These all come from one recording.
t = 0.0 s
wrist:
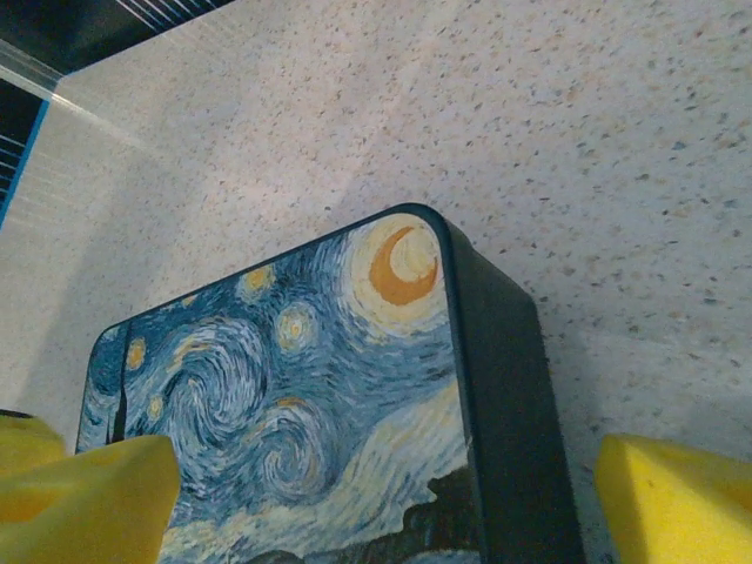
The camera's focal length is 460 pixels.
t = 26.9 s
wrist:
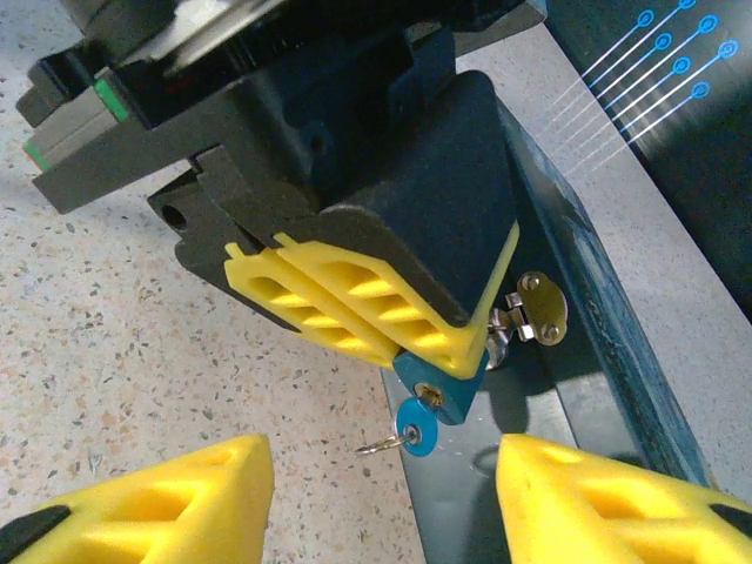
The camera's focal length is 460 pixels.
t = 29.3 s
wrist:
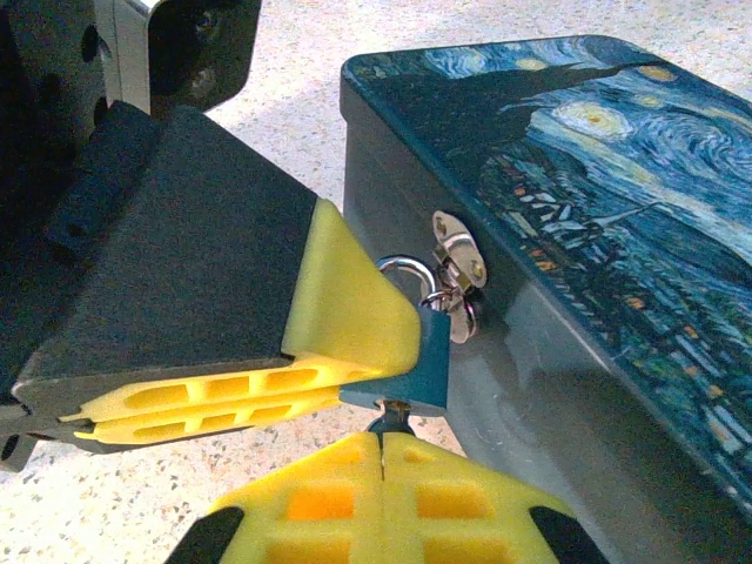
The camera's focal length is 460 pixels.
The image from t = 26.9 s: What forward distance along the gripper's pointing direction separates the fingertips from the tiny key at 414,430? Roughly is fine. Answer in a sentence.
For the fingertips to be even with the tiny key at 414,430, the arm must advance 0.02m.
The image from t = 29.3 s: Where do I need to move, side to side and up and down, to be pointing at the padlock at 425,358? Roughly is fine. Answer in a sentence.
For a straight-on approach to the padlock at 425,358, shift the end effector 0.01m right and 0.01m up.
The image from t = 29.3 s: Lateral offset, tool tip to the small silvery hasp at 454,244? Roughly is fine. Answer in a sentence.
Compared with the fingertips, the small silvery hasp at 454,244 sits off to the side by 0.02m right.
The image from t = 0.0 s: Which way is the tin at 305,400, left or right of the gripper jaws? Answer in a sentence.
Compared with the jaws, the tin at 305,400 is off to the left.
